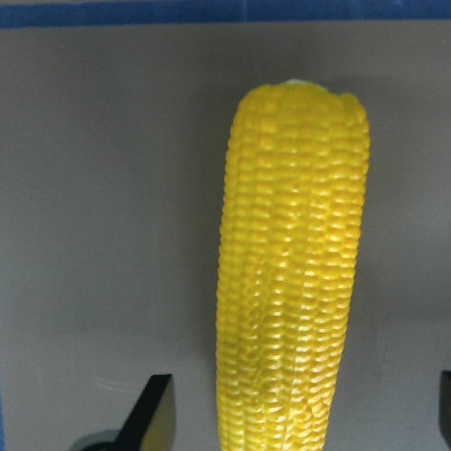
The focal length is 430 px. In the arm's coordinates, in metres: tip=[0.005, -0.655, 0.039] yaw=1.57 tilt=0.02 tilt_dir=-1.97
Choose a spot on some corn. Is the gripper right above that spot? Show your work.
Corn: pixel (297, 164)
Where the gripper would land: (303, 383)
Gap right in the picture: about -0.002 m
Gap up in the picture: about 0.080 m
Picture right, in the arm's axes = (cos(yaw), sin(yaw)) = (cos(1.57), sin(1.57)) = (0.001, 1.000)
Picture up, in the arm's axes = (-sin(yaw), cos(yaw)) = (-1.000, 0.001)
Move = gap right * picture right + gap up * picture up = -0.002 * (0.001, 1.000) + 0.080 * (-1.000, 0.001) = (-0.080, -0.002) m
New position = tip + move = (0.005, -0.655) + (-0.080, -0.002) = (-0.075, -0.657) m
Distance to move = sqrt((-0.080)^2 + (-0.002)^2) = 0.080 m
Lined up (within 0.02 m)? 0.080 >= 0.02, so no
